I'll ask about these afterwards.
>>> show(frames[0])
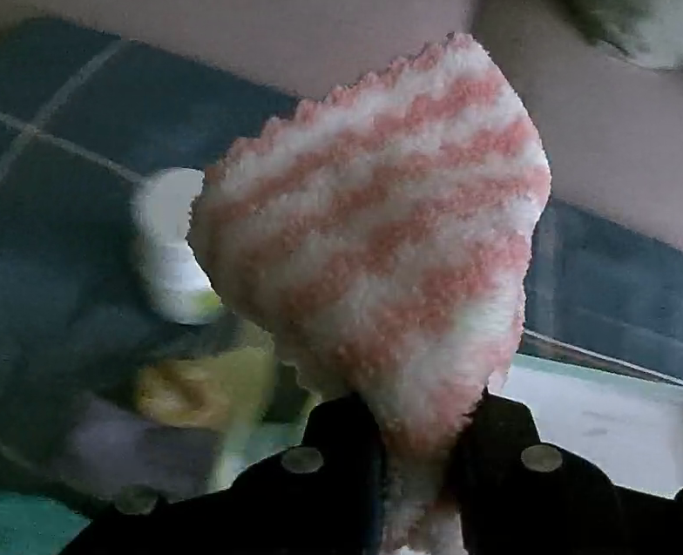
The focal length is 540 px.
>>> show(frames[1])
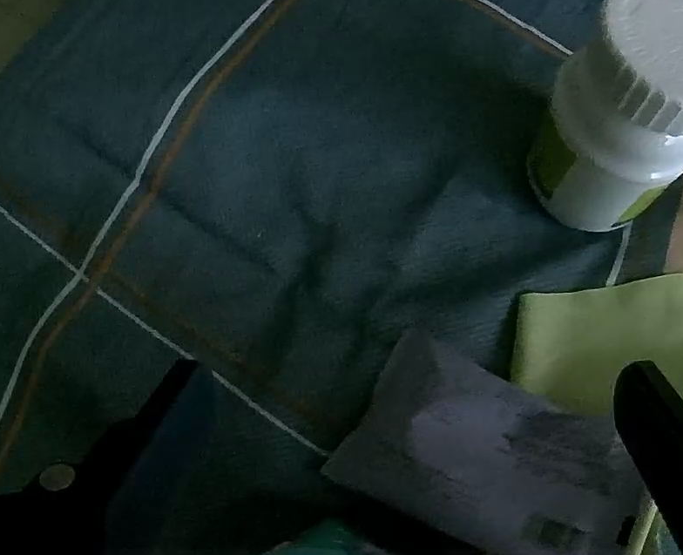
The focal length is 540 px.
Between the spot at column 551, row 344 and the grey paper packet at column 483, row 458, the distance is 5.5 cm.
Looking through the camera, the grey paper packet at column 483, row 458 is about 16.5 cm away.
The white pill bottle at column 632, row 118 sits 13.6 cm from the camera.
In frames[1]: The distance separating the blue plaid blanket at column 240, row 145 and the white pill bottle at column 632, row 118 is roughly 15.8 cm.
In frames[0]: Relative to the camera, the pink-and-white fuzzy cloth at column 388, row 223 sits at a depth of 11.3 cm.
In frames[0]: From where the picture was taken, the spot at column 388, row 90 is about 12.6 cm away.
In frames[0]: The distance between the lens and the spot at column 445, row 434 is 9.3 cm.
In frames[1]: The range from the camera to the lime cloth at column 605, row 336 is 19.1 cm.
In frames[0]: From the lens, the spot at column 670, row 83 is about 67.0 cm away.
